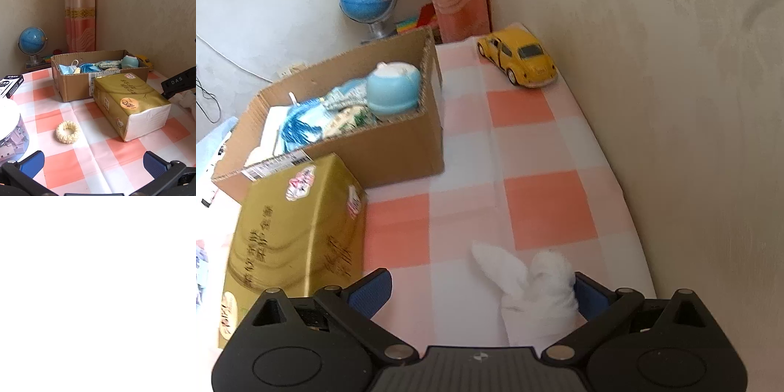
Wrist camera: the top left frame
The estimated depth of the black-and-white carton seen at (8, 85) from the camera is 0.371 m.
From the look of it, the globe seen at (32, 42) is 0.951 m from the camera.
Of the gold tissue pack seen at (128, 101) and the cardboard box seen at (75, 83), the more distant from the viewpoint is the cardboard box.
The z-distance from the camera to the white soft cloth toy seen at (188, 101) is 0.314 m.
Measured from the camera, pixel (134, 6) is 0.536 m away.
Straight-line distance, the cardboard box seen at (75, 83) to the gold tissue pack seen at (128, 101): 0.127 m.
The nearer to the camera, of pixel (81, 146) and pixel (5, 133), is pixel (5, 133).
The z-distance from the camera to pixel (150, 155) is 0.116 m.
